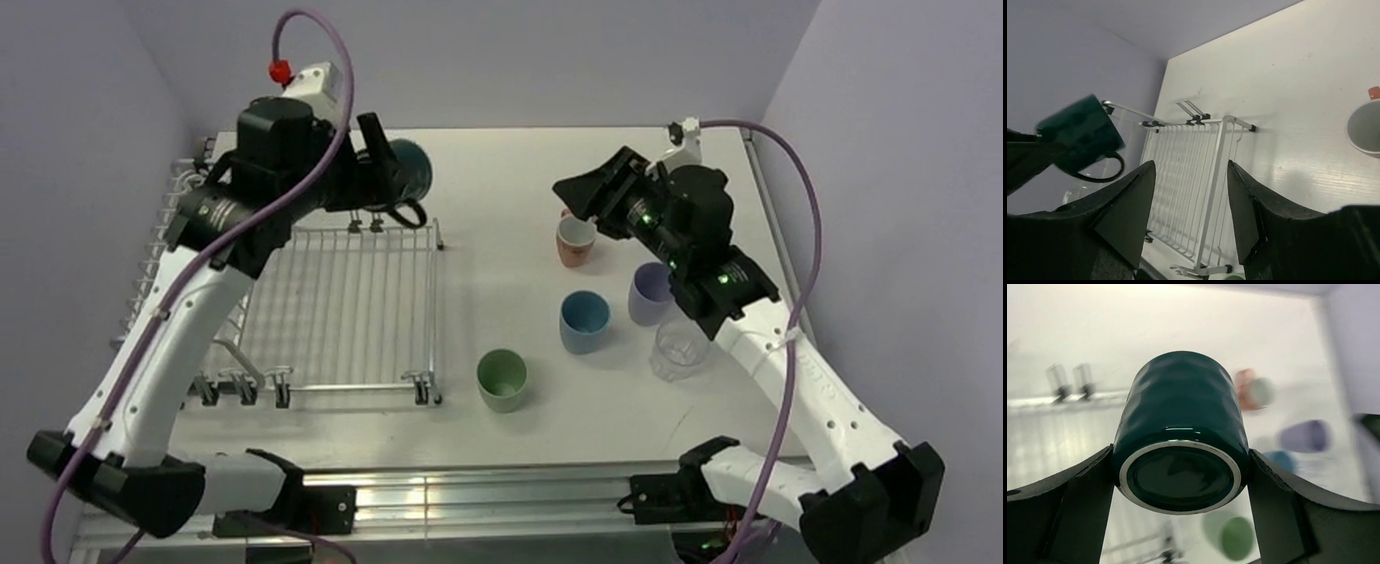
1. What distance separates pixel x=1229, y=423 from the camera, in metres? Leave out the unit.
0.122
2. What distance separates the mug located at x=1181, y=412 from the camera, in metres? Leave out the unit.
0.115
3. What distance separates pixel x=1276, y=433 from the camera, in metres? Leave out the unit.
0.618
4. What distance separates pixel x=1193, y=533 from the camera, in metres? Leave out the unit.
0.487
5. What distance separates pixel x=1077, y=406 from the camera, in metres? Leave out the unit.
0.446
6. What distance separates pixel x=1279, y=423 from the camera, in metres? Leave out the unit.
0.627
7. Estimate the true distance between the mug located at x=1181, y=412 and pixel x=1276, y=433. In metres, please. Leave out the unit.
0.555
8. What's the 3D distance pixel x=1229, y=423 to pixel x=1209, y=540, in metres? Leave out the unit.
0.454
